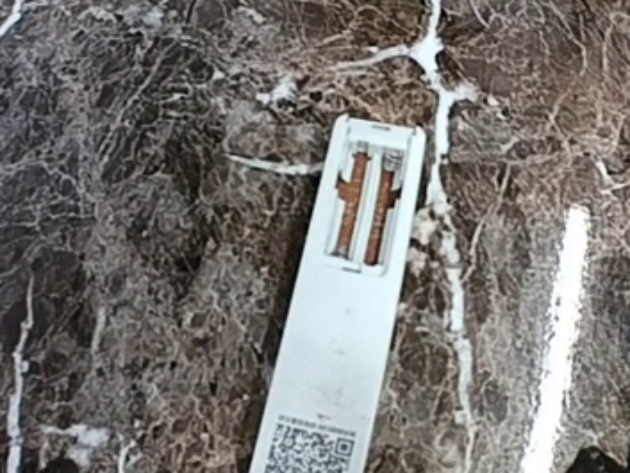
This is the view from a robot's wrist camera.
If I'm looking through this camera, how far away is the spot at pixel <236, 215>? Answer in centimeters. 24.0 cm.
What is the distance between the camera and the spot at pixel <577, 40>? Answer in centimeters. 26.3 cm.
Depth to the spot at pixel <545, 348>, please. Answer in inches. 8.4 in.
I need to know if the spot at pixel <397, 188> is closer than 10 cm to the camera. No.
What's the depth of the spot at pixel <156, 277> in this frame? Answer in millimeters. 232 mm.
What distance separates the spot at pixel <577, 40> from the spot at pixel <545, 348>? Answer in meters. 0.148 m.
